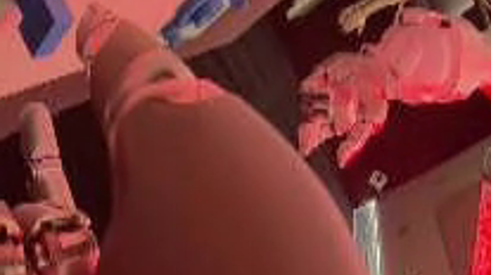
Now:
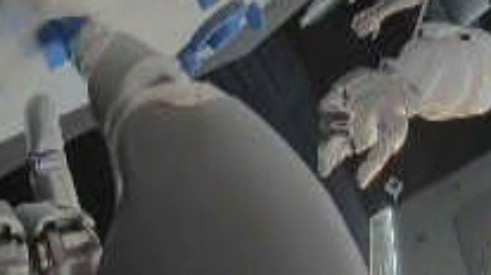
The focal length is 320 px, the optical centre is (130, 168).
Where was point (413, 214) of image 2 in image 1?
[396, 208]
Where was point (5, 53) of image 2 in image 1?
out of view
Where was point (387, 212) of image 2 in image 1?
[371, 204]
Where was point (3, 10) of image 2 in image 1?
out of view
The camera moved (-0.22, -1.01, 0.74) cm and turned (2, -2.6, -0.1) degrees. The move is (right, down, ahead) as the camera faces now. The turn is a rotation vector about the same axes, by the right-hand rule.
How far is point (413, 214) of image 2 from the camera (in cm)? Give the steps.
In image 1: (396, 208)
Lens distortion: too large to triangulate
Estimated depth ≈ 204.6 cm
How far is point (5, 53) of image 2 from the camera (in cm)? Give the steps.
In image 1: out of view, so can't triangulate
Estimated depth ≈ 11.6 cm
